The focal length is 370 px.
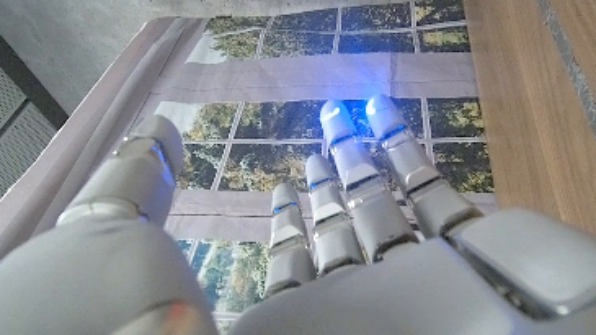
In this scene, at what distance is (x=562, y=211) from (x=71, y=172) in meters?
0.807

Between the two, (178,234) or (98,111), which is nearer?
(178,234)

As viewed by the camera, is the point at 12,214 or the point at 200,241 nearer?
the point at 200,241

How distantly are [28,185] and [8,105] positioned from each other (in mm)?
928

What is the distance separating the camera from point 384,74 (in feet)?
2.687

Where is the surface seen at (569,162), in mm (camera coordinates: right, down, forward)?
(281, -5, 355)

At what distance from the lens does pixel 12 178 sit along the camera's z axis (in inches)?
56.56

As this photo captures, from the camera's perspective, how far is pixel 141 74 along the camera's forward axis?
0.941 m

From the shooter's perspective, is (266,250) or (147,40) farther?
(147,40)

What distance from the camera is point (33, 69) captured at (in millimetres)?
1485

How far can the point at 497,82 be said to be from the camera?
23.77 inches

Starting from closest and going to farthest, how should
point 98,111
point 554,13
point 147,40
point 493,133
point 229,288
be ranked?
point 554,13, point 229,288, point 493,133, point 98,111, point 147,40

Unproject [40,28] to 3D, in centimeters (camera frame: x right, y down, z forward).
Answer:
(-86.2, -42.7, 133.7)

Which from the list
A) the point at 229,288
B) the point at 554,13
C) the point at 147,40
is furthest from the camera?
the point at 147,40

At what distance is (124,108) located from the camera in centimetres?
86.5

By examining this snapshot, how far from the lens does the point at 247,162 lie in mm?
714

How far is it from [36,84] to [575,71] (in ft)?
5.710

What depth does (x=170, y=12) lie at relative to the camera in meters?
1.185

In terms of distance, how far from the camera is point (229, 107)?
0.830 metres

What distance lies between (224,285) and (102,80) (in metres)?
0.639

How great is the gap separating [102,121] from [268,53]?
40.3cm

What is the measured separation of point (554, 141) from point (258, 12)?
0.907 metres

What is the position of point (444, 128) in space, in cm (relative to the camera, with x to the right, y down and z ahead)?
(28.7, -6.9, 69.1)
